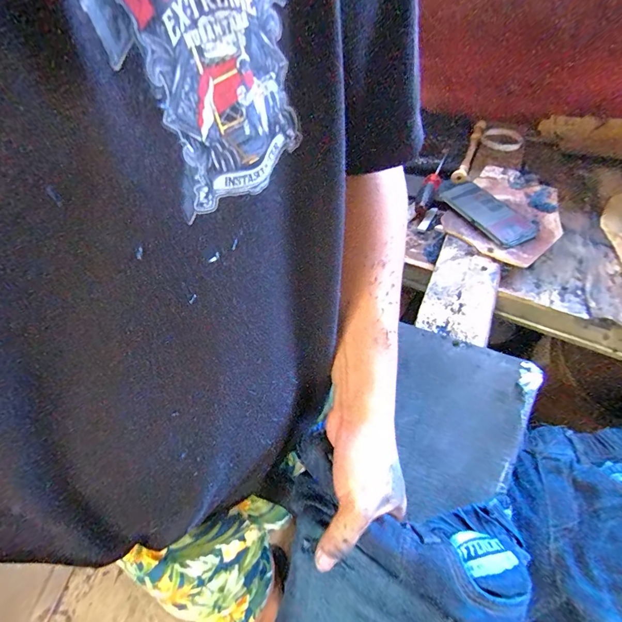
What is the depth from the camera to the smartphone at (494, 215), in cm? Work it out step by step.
Edges: (444, 189), (526, 242)
Physical size parallel to the image plane ≈ 16.7 cm
Size in the image = √((526 - 444)² + (242 - 189)²) = 98 px
Focal length ≈ 350 px
Distance = focal length × physical size / size in the image = 350 × 16.7 / 98 = 59.6 cm
